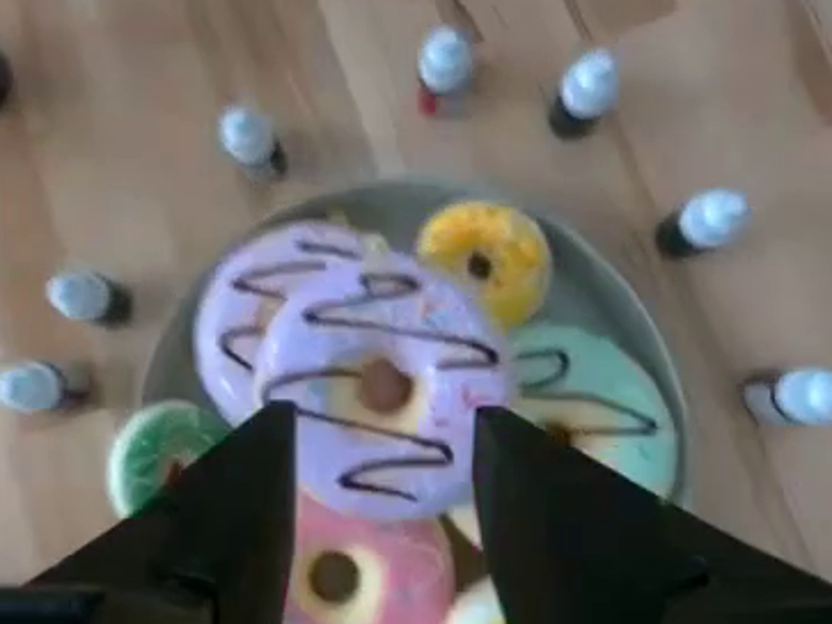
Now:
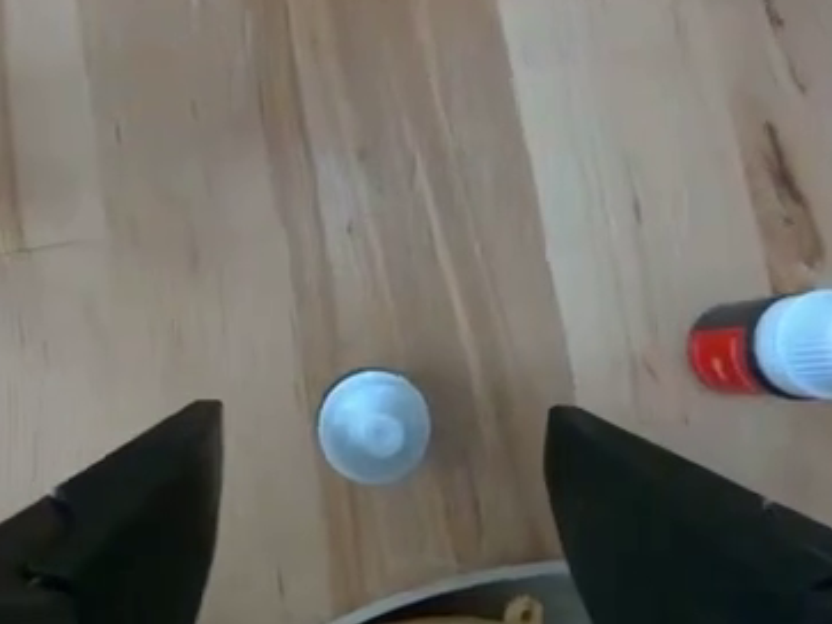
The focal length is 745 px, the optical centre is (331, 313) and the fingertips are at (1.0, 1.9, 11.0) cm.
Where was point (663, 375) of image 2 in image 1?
[409, 118]
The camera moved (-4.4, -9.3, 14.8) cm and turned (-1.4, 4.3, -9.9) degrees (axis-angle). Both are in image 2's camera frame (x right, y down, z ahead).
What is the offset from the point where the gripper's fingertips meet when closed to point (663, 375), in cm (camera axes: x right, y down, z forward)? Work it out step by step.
In image 1: (409, 118)
Lens distortion: small
Without the rotation = (409, 118) rotated by (1.4, -4.3, 9.9) degrees = (387, 111)
Parallax in x = 387 - 663 = -276 px
Pixels from centre = 387 - 331 = 56 px
Depth = (focal length × move right - pixels from centre × move ahead) / parallax = (745 × (-4.4) - 56 × 14.8) / (-276) = (-3278 - 828.8) / (-276) = -4106.8 / (-276) = 14.9 cm
Right of the camera = (x - centre x) × depth / focal length = (663 - 331) × 14.9 / 745 = 6.6 cm
Down from the camera = (y - centre y) × depth / focal length = (375 - 313) × 14.9 / 745 = 1.2 cm
From the fingertips = (right, down, depth) - fingertips = (6.6, 1.2, 14.9) - (1.0, 1.9, 11.0) = (5.6, -0.7, 3.9) cm
Would the fingertips close on that exact spot? no
